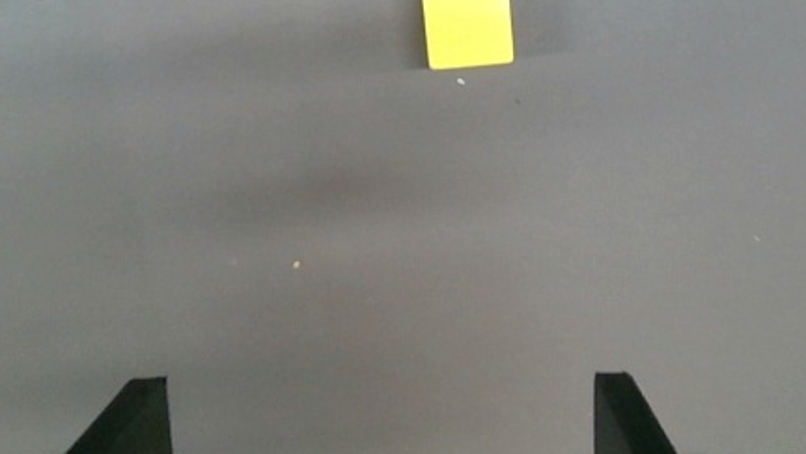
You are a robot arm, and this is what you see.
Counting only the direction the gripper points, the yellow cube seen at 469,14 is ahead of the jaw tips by 26.7 cm.
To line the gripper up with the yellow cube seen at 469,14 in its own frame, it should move 3.6 cm to the right and 9.3 cm up.
